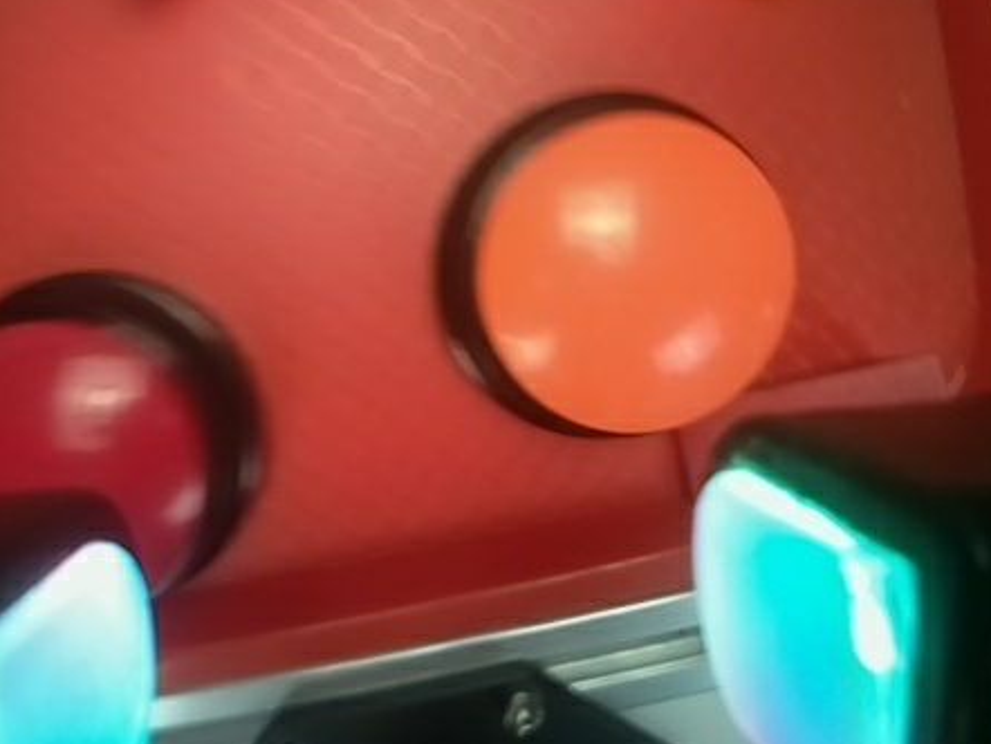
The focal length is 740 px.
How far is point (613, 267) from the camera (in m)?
0.166
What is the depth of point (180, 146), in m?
0.199
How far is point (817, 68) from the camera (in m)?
0.204
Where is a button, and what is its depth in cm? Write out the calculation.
Location: (615, 256)
Edge pixels: (440, 264), (792, 264)
Size in pixels = 792 - 440 = 352 px
Real size ≈ 8.2 cm
Distance = focal length × real size / size in pixels = 740 × 8.2 / 352 = 17.2 cm
